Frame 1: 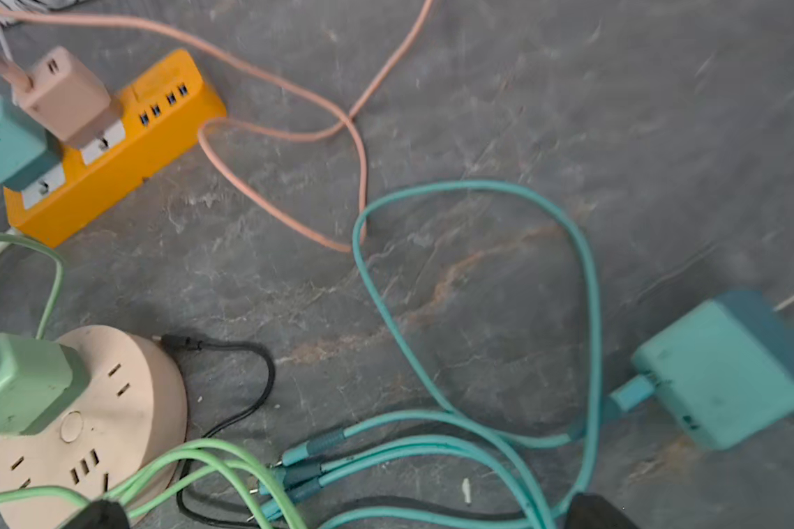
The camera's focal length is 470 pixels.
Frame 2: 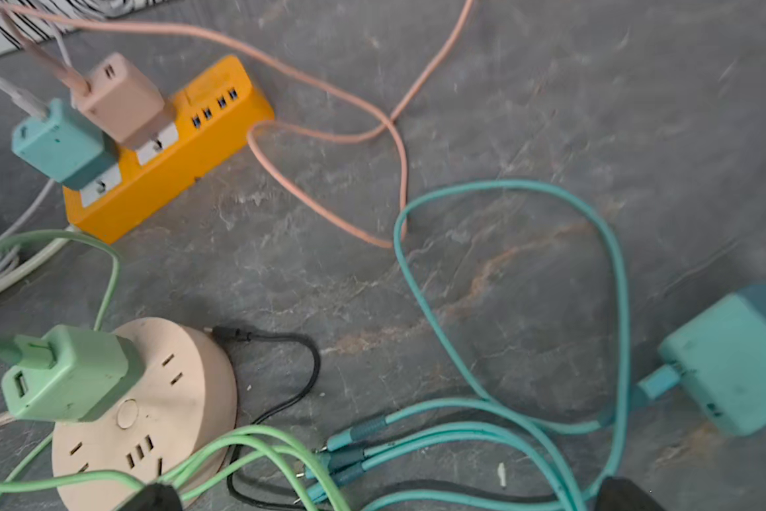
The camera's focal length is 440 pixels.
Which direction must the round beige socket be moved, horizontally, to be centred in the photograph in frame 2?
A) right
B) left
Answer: A) right
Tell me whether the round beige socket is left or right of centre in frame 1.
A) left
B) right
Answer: A) left
